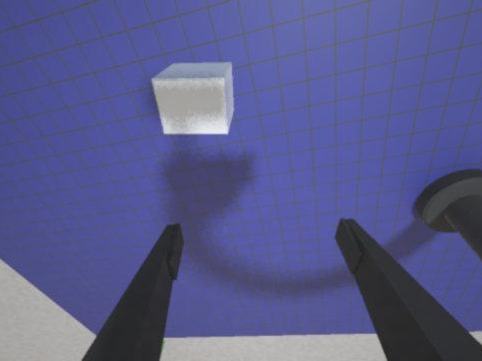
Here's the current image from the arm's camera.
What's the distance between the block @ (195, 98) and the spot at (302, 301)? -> 17.6in
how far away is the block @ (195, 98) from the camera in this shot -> 7.8in
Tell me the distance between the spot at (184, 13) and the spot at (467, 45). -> 9.9in
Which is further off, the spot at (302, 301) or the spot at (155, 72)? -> the spot at (302, 301)
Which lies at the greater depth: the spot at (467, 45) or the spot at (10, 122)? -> the spot at (10, 122)
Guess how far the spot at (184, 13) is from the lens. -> 8.5in
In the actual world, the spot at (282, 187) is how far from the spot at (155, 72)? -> 7.8in
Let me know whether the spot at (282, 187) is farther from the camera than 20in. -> no
